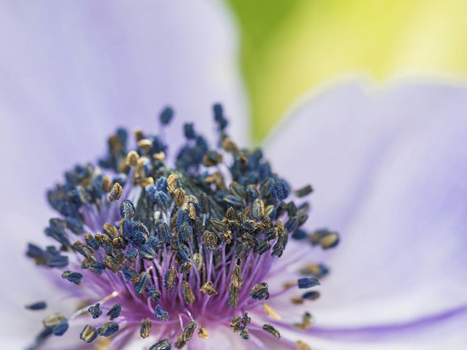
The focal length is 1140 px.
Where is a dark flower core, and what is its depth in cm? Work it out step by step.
Pixel: (172, 238)
Opposite edges: (38, 264), (306, 208)
Span in pixels = √((306 - 38)² + (264 - 208)²) = 274 px
Real span ≈ 2.0 cm
Distance from the camera = focal length · real span / span in pixels = 1140 · 2.0 / 274 = 8.3 cm
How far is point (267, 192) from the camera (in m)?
0.085
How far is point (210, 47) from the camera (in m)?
0.103
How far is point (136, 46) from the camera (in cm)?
10.2
